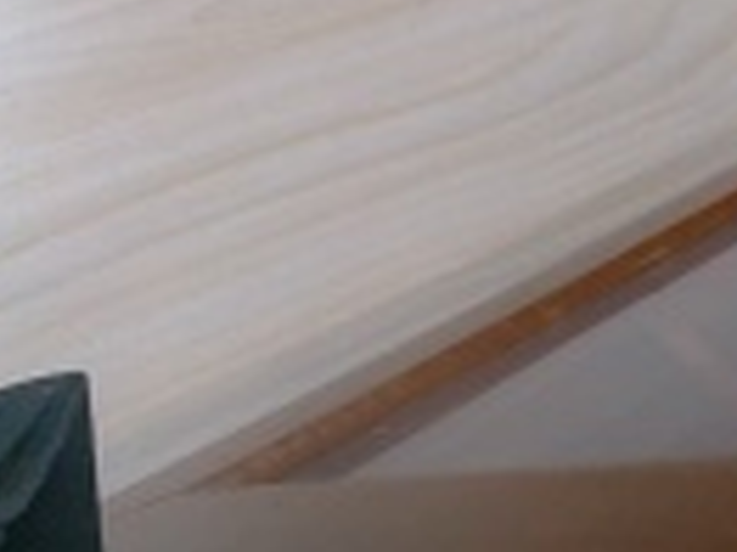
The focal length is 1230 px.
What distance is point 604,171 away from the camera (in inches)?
13.37

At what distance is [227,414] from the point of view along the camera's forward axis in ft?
0.821

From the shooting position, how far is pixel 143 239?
10.93 inches

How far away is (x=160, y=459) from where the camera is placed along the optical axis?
238 mm

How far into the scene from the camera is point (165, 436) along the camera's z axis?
0.243m

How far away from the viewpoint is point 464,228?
0.309 metres

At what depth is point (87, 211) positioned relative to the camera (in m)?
0.279

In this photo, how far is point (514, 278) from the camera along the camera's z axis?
302 millimetres

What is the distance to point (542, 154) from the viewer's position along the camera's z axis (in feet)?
1.107

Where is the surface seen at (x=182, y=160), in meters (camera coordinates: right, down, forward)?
(-0.044, -0.027, 0.298)
